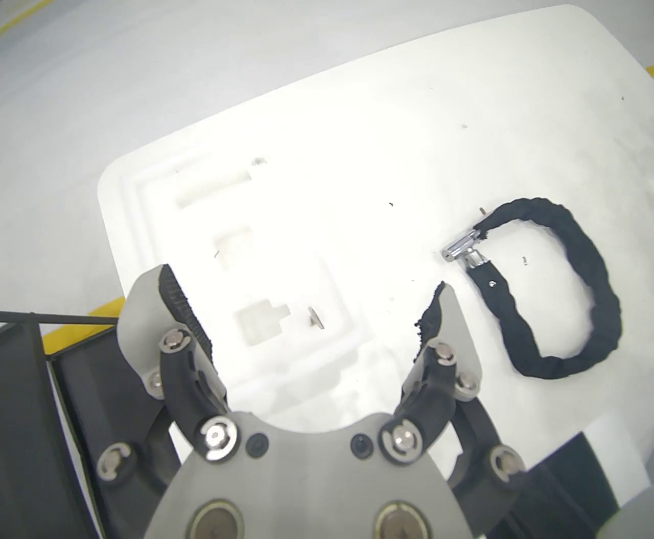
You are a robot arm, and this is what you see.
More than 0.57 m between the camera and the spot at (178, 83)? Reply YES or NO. YES
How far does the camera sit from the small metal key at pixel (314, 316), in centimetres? 26.4 cm
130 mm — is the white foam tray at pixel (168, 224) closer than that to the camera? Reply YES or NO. NO
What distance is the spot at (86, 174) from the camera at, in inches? 43.0 in
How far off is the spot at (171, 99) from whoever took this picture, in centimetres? 114.0 cm
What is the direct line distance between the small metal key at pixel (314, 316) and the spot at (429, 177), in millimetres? 245 mm
